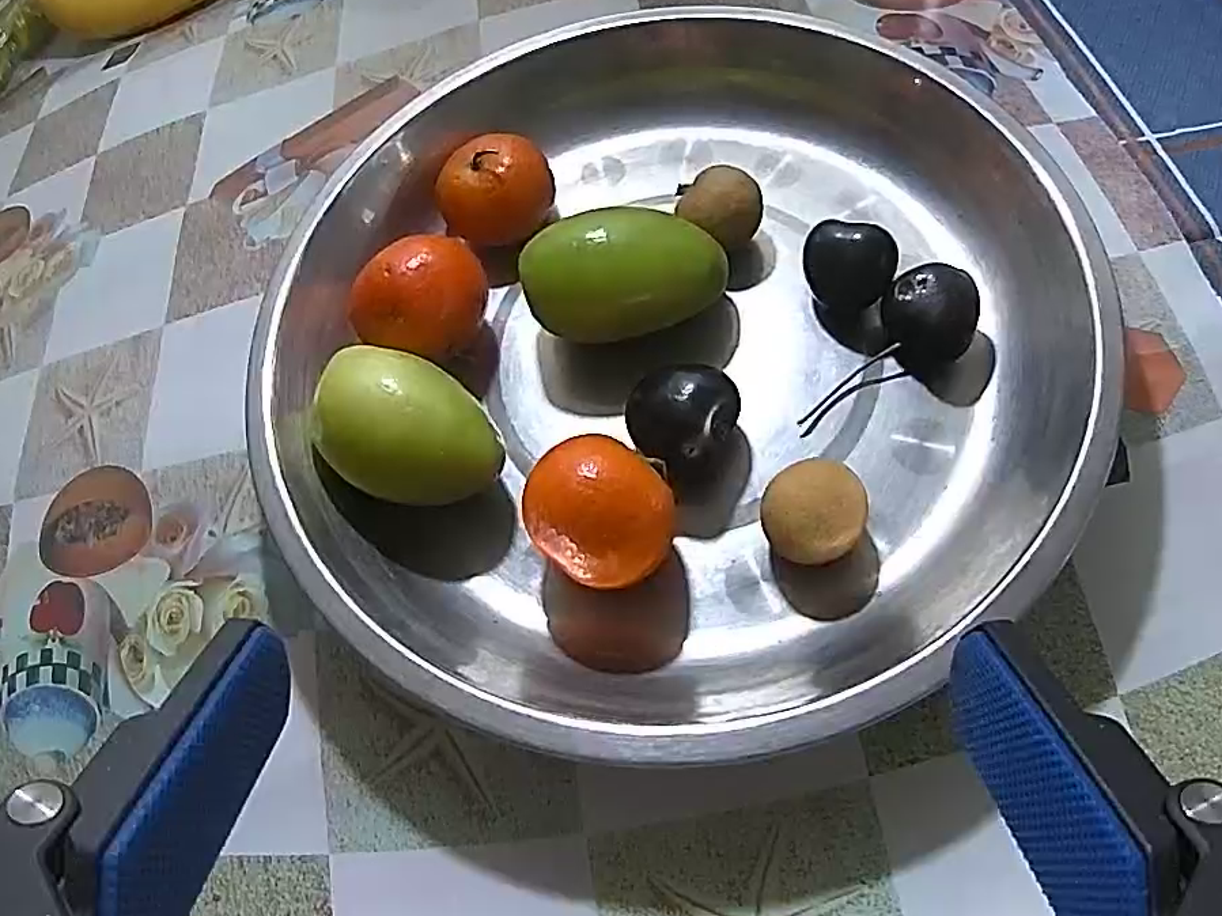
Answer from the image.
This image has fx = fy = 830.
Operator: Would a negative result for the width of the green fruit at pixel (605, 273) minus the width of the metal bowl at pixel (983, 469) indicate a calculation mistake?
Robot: No
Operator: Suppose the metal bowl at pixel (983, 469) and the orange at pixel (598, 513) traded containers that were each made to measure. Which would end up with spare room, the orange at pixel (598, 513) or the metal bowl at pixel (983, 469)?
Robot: The orange
